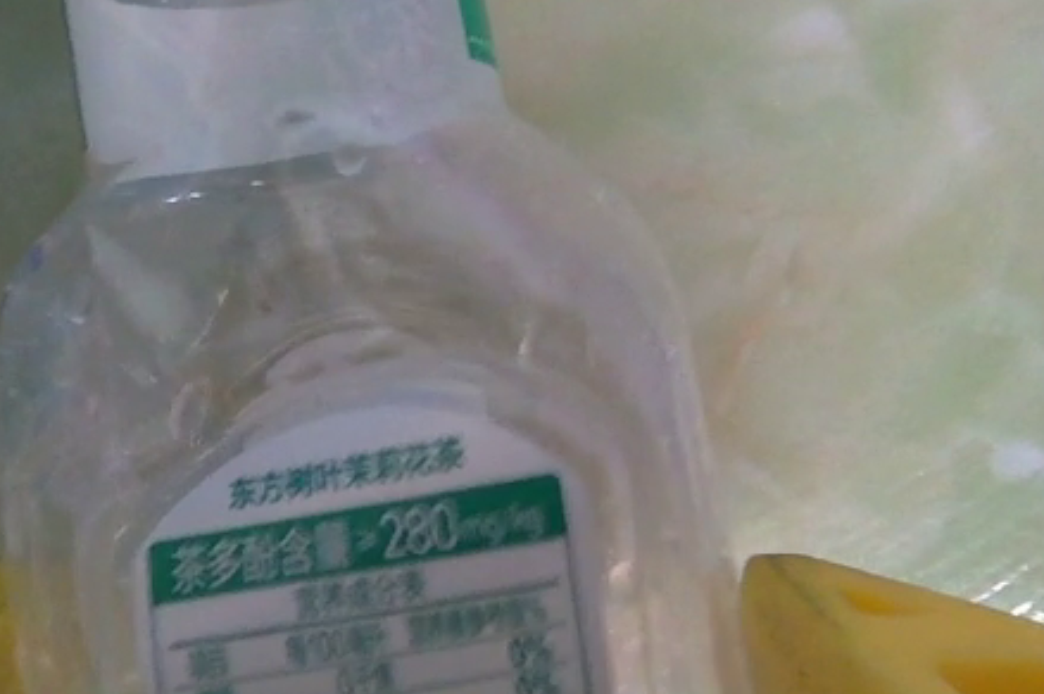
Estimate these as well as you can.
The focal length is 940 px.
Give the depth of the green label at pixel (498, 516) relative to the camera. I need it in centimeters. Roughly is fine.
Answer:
6
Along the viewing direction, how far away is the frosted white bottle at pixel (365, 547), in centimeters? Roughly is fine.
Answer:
6
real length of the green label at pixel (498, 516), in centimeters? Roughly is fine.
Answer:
3
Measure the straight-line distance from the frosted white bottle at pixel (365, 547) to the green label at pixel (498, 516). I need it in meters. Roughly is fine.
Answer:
0.01
